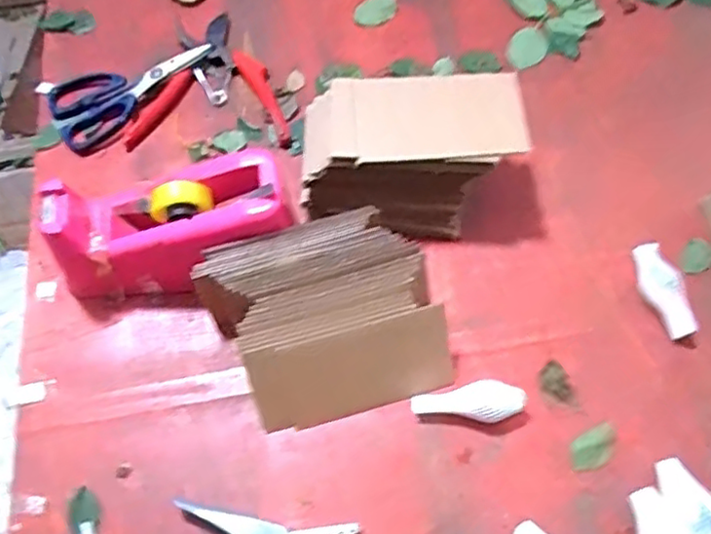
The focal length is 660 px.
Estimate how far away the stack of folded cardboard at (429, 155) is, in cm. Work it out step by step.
Edge pixels: (304, 148), (531, 148)
Real span: about 20.4 cm
Span in pixels = 531 - 304 = 227 px
Depth = focal length * real span / span in pixels = 660 * 20.4 / 227 = 59.3 cm
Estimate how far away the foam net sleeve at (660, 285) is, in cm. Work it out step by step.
Edge pixels: (640, 244), (686, 337)
Real span: about 9.2 cm
Span in pixels = sqrt((686 - 640)^2 + (337 - 244)^2) = 104 px
Depth = focal length * real span / span in pixels = 660 * 9.2 / 104 = 58.4 cm
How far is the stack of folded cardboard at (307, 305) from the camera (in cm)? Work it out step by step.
Edge pixels: (212, 318), (425, 255)
Real span: about 18.2 cm
Span in pixels = sqrt((425 - 212)^2 + (318 - 255)^2) = 222 px
Depth = focal length * real span / span in pixels = 660 * 18.2 / 222 = 54.1 cm
